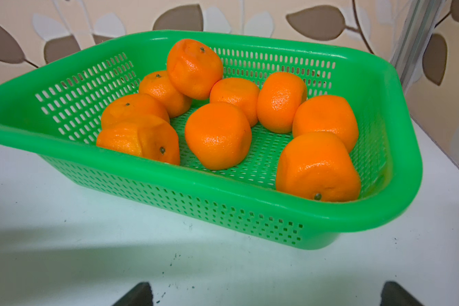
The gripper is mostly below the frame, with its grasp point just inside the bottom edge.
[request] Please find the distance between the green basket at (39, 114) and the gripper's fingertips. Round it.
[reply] approx. 30 centimeters
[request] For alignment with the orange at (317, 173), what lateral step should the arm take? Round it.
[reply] 4 centimeters to the right
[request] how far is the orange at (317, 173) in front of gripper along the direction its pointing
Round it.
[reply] approx. 10 centimeters
